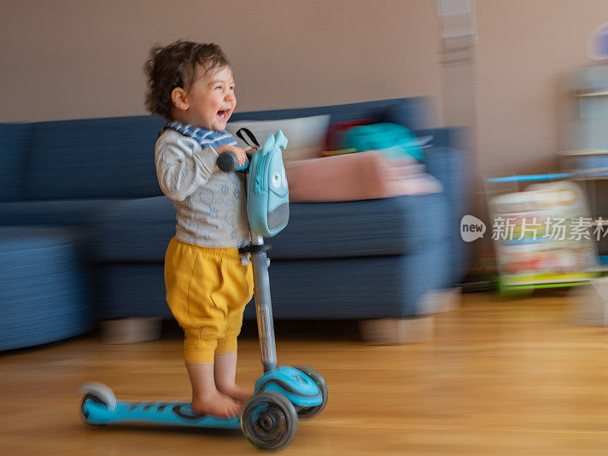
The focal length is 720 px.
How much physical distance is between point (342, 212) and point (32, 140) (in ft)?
5.98

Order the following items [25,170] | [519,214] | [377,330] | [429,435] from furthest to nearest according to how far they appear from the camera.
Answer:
[25,170], [519,214], [377,330], [429,435]

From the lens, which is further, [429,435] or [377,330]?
[377,330]

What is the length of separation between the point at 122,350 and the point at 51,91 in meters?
2.09

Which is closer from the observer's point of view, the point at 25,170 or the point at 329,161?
the point at 329,161

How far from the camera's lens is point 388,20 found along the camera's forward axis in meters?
3.28

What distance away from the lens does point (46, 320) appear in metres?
2.17

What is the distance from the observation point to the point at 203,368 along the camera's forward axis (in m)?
1.35

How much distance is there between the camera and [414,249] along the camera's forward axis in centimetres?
203

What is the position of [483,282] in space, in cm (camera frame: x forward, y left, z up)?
(286, -72, -22)

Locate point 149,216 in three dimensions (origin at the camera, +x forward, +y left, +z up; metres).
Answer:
(2.16, 0.47, 0.03)

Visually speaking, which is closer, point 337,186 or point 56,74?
point 337,186

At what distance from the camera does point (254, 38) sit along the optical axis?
3.44 meters

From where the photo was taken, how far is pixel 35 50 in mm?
3778

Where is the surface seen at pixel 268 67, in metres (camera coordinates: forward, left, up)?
(3.43, 0.17, 0.77)

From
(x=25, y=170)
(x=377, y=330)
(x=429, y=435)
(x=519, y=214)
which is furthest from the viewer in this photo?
(x=25, y=170)

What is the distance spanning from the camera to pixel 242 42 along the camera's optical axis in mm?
3461

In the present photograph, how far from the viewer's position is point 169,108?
55.5 inches

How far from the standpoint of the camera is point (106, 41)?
3.65m

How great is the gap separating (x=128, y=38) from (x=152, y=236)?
5.95 ft

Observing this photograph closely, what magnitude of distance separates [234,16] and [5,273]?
73.5 inches

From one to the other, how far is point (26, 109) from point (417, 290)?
104 inches

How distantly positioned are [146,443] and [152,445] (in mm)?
19
